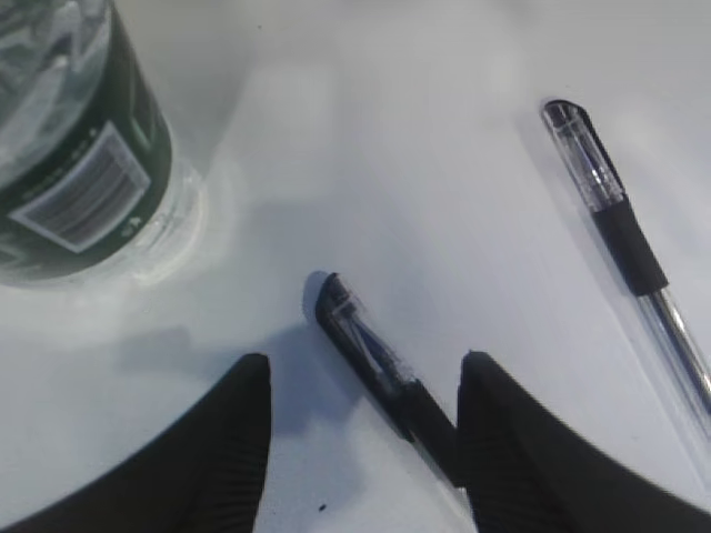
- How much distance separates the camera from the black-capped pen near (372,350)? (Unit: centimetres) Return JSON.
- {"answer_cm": 15.6}
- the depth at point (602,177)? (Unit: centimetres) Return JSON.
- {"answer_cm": 17.5}
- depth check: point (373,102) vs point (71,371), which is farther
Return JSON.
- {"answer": "point (373,102)"}
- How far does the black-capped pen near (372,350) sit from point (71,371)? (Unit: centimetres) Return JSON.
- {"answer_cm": 8.1}
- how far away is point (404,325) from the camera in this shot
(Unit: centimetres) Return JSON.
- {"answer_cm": 16.3}
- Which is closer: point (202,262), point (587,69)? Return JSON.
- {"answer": "point (202,262)"}
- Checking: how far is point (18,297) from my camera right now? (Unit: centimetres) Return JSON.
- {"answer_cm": 15.0}
